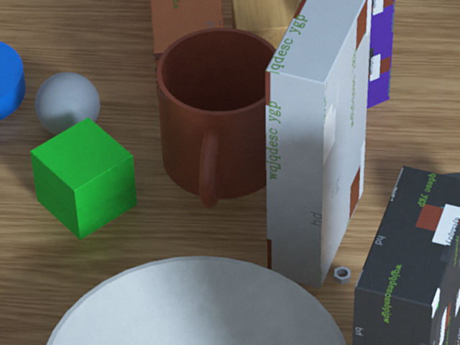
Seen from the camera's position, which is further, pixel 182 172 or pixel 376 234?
pixel 182 172

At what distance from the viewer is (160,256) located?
1.14m

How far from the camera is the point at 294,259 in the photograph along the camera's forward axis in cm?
111.0

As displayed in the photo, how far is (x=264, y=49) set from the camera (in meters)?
1.17

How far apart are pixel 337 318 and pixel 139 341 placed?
0.401 feet

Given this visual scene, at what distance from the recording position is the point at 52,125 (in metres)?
1.19

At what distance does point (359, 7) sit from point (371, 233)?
0.17m

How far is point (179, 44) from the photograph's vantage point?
3.829 feet

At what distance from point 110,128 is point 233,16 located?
0.12m

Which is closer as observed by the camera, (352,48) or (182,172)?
(352,48)

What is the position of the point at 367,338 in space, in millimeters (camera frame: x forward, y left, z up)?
(902, -68, -82)

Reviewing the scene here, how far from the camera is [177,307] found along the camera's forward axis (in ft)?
3.54

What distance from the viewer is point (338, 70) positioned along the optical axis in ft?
3.35

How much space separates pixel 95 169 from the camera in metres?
1.13

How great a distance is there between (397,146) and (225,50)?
0.427ft

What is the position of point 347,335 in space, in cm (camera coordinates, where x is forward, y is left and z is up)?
(109.6, -7.0, -9.8)
